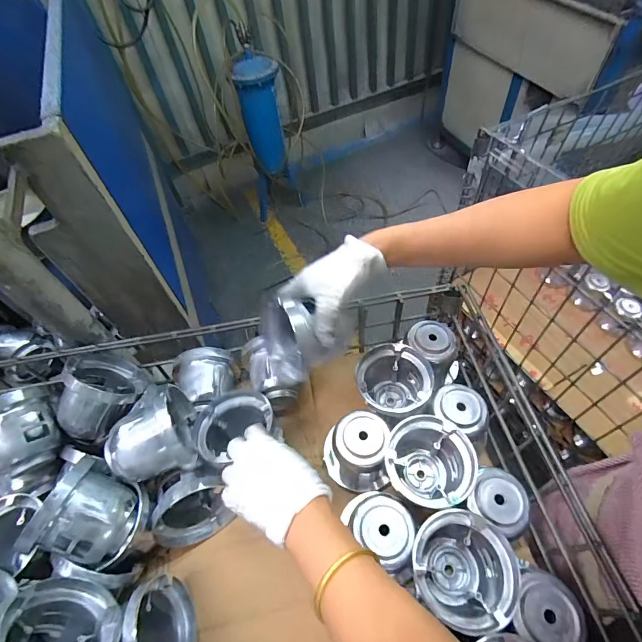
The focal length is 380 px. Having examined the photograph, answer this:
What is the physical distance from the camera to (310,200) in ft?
6.40

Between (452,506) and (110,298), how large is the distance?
604 millimetres

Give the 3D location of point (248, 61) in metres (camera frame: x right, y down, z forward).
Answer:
(-0.285, -1.021, 1.468)

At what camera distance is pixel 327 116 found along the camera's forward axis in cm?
208.2

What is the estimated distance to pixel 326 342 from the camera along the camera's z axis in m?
0.37

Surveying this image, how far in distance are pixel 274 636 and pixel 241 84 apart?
1650 mm

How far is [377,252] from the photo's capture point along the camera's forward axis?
0.37 metres

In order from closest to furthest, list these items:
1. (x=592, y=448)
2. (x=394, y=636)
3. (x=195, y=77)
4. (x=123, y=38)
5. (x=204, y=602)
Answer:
(x=394, y=636)
(x=204, y=602)
(x=592, y=448)
(x=123, y=38)
(x=195, y=77)

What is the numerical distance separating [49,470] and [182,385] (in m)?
0.18

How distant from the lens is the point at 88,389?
42.9cm

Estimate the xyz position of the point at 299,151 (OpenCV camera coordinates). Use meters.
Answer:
(-0.102, -0.833, 1.836)

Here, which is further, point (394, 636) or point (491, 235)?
point (491, 235)

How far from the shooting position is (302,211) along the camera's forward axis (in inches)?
77.11

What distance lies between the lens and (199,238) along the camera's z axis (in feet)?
5.84

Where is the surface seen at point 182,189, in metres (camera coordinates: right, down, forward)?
(-0.725, -0.697, 1.990)

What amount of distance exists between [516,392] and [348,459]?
7.75 inches

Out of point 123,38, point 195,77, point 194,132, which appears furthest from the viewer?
point 194,132

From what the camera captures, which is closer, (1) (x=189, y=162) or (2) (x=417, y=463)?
(2) (x=417, y=463)

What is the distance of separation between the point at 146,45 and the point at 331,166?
3.030 ft

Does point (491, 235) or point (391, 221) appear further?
point (391, 221)

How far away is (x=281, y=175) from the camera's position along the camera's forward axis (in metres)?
1.85

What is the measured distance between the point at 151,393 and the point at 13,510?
0.19 metres

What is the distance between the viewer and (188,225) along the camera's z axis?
1761 mm
